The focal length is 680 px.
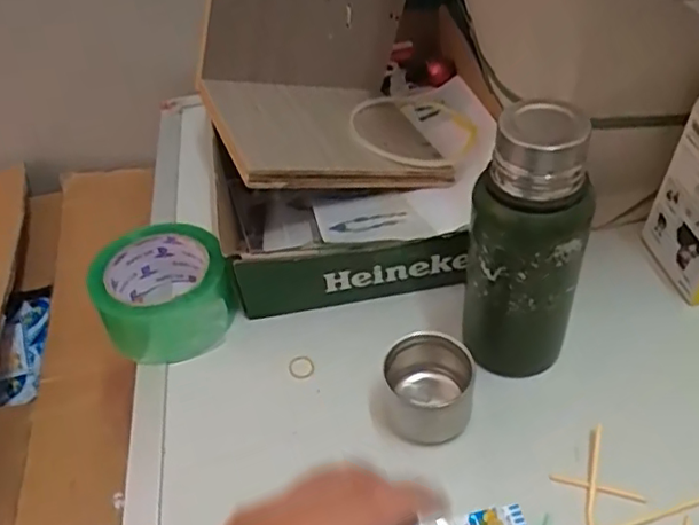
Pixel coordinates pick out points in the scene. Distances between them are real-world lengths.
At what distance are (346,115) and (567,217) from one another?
32.4 cm

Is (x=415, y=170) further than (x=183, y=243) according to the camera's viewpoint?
Yes

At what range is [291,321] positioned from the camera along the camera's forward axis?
0.563 metres

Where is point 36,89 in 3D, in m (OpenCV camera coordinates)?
(-0.303, -0.167, 0.659)

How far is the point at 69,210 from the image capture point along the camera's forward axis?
0.920 metres

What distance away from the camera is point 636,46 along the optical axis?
20.77 inches

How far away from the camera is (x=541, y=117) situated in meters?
0.404

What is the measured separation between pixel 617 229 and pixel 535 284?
0.217m

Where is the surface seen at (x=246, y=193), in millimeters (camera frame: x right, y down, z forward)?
(-105, -71, 697)

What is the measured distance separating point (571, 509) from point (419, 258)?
21.0 cm

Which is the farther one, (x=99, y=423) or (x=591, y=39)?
(x=99, y=423)

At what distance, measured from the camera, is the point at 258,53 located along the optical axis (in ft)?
2.327

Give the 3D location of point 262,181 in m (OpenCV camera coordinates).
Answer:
(-0.071, -0.067, 0.561)

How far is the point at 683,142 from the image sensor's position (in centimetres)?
53.1

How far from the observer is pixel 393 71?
2.536 feet

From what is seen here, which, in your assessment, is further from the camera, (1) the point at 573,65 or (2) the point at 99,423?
(2) the point at 99,423

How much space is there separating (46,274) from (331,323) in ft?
2.069

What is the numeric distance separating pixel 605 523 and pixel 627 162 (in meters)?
0.294

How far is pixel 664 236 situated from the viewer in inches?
22.19

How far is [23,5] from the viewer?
0.450m

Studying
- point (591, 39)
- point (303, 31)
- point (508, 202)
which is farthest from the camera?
point (303, 31)

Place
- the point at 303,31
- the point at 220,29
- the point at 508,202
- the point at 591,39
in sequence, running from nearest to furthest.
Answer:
the point at 508,202 → the point at 591,39 → the point at 220,29 → the point at 303,31

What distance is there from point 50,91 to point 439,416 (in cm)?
49.8
